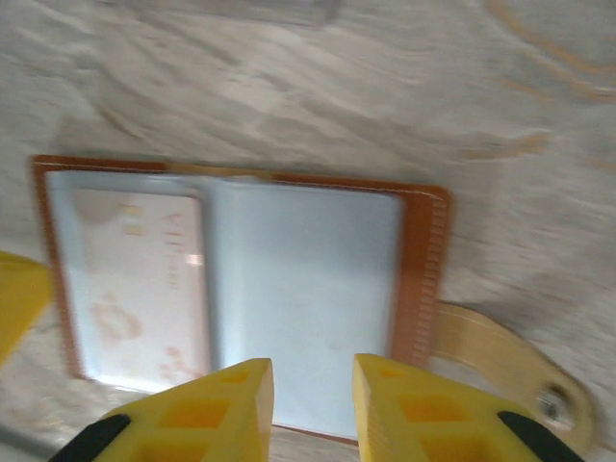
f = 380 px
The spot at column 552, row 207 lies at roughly 114 millimetres from the camera.
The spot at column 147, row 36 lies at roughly 128 millimetres from the camera.
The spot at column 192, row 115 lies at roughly 132 millimetres from the camera.
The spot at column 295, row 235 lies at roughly 125 millimetres from the camera.
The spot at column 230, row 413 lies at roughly 65 millimetres from the camera.
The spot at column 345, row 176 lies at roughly 126 millimetres from the camera.
